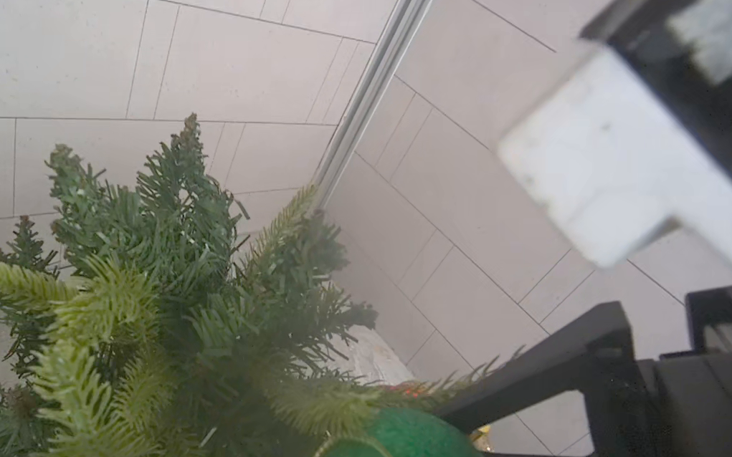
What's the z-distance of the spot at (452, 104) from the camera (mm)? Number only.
753
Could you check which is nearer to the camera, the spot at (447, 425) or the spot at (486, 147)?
spot at (447, 425)
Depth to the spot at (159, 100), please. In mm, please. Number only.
548
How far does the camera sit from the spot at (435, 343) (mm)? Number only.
817
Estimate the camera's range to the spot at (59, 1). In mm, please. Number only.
413
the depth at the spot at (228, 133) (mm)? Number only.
657
